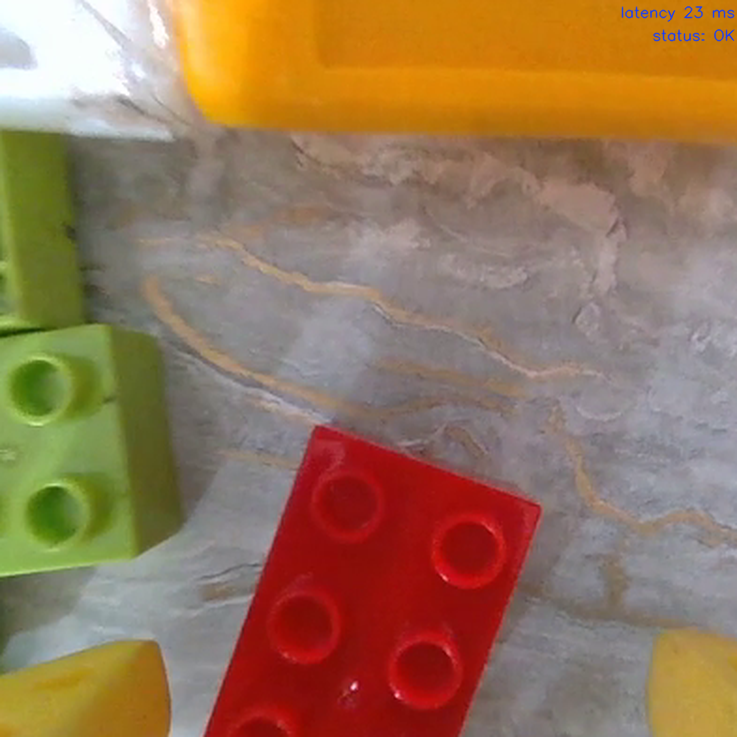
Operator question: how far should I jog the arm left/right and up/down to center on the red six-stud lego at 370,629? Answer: 0.5 cm to the left, 0.3 cm up
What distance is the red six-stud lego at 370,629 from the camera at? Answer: 9.6 cm
